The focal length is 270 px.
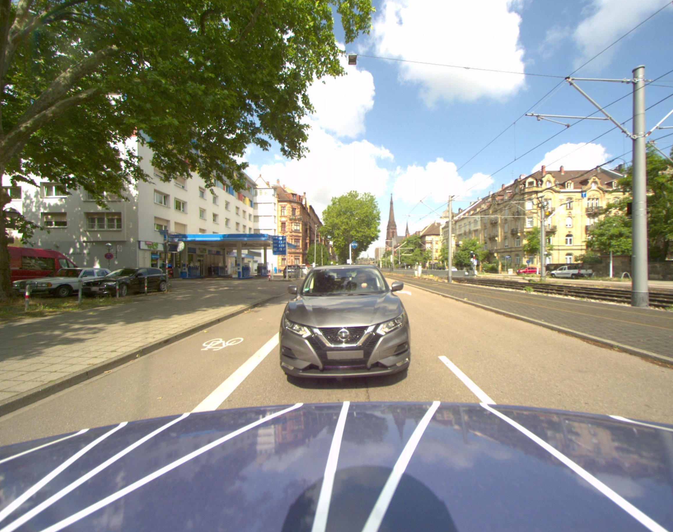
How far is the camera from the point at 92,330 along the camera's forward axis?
696 cm

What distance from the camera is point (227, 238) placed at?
1137 inches

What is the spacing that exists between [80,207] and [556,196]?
7165 cm

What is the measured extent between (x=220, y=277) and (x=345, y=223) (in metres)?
35.1

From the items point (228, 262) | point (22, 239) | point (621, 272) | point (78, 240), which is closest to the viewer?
point (22, 239)

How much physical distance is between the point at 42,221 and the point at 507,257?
6419 cm

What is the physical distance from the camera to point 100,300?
1273 centimetres

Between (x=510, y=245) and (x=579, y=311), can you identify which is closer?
(x=579, y=311)

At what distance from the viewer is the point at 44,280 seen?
12.9 meters

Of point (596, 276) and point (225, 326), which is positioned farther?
point (596, 276)

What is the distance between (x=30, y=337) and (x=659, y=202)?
42343 mm

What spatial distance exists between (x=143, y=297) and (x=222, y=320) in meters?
7.75

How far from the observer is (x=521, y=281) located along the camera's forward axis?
24.4 meters

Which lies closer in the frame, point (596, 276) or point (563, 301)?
point (563, 301)

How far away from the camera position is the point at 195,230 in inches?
1377

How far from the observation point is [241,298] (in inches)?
540

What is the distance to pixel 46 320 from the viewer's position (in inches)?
315

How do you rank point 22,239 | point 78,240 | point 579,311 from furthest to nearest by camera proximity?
point 78,240 > point 22,239 > point 579,311

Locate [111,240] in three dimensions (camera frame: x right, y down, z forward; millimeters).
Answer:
(-20754, -2296, 25672)

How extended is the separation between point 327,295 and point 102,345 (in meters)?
4.91

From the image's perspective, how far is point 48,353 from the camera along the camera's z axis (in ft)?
17.2

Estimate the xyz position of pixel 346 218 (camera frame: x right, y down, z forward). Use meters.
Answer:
(2.62, -10.81, 61.27)

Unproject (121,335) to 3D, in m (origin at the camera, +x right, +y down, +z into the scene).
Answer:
(-5.11, 1.66, 6.60)
